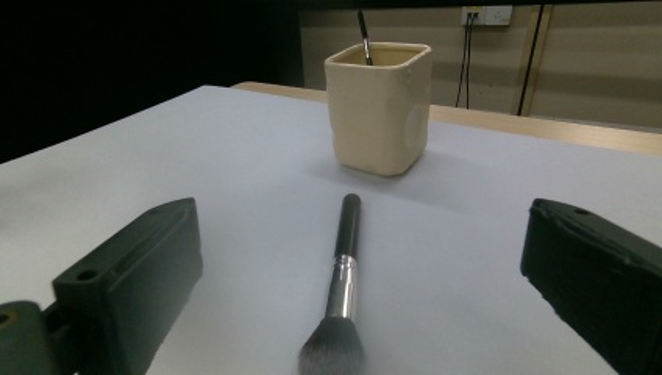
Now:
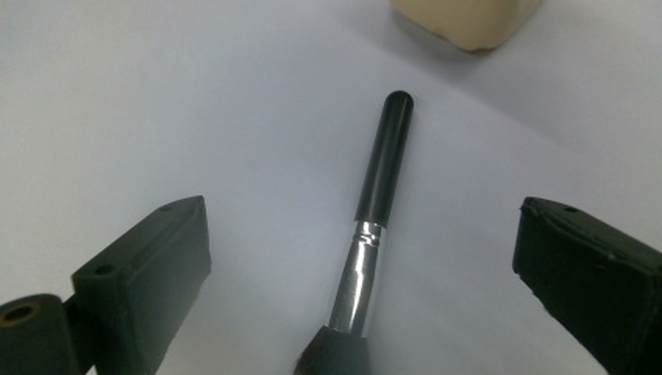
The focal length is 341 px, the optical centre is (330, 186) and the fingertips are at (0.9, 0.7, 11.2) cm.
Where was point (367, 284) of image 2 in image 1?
[351, 288]
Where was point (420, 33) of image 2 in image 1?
[359, 174]
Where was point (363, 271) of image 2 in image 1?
[347, 280]
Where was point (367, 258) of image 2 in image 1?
[349, 273]
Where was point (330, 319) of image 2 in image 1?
[327, 314]
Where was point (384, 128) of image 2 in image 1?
[345, 210]
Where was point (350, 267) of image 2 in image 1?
[336, 281]
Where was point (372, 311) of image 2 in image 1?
[356, 314]
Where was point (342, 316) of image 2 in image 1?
[336, 307]
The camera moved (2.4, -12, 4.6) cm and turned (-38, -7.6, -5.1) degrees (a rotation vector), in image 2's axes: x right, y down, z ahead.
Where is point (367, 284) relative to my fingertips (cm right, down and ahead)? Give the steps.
In image 1: (351, 288)
Lens distortion: small
With the camera's turn undone = (351, 288) rotated by (38, 7.6, 5.1) degrees = (401, 56)
Disparity in y = 56 - 284 = -228 px
Pixels from centre = 56 - 186 = -130 px
Depth = (focal length · move down - pixels from centre · move ahead) / disparity = (341 · (-12) - (-130) · 4.6) / (-228) = (-4092 - (-598)) / (-228) = -3494 / (-228) = 15.3 cm
Right of the camera = (x - centre x) · depth / focal length = (367 - 330) · 15.3 / 341 = 1.7 cm
Down from the camera = (y - centre y) · depth / focal length = (284 - 186) · 15.3 / 341 = 4.4 cm
From the fingertips = (right, down, depth) - fingertips = (1.7, 4.4, 15.3) - (0.9, 0.7, 11.2) = (0.8, 3.7, 4.1) cm
Would closing now pinch that exact spot? no
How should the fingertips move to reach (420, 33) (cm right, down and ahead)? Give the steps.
In image 1: (359, 174)
Lens distortion: small
With the camera's turn undone = (359, 174) rotated by (38, 7.6, 5.1) degrees = (437, -98)
Disparity in y = -98 - 33 = -131 px
Pixels from centre = -98 - 186 = -284 px
Depth = (focal length · move down - pixels from centre · move ahead) / disparity = (341 · (-12) - (-284) · 4.6) / (-131) = (-4092 - (-1306.4)) / (-131) = -2785.6 / (-131) = 21.3 cm
Right of the camera = (x - centre x) · depth / focal length = (420 - 330) · 21.3 / 341 = 5.6 cm
Down from the camera = (y - centre y) · depth / focal length = (33 - 186) · 21.3 / 341 = -9.6 cm
From the fingertips = (right, down, depth) - fingertips = (5.6, -9.6, 21.3) - (0.9, 0.7, 11.2) = (4.7, -10.3, 10.1) cm
Would closing now pinch that exact spot? no
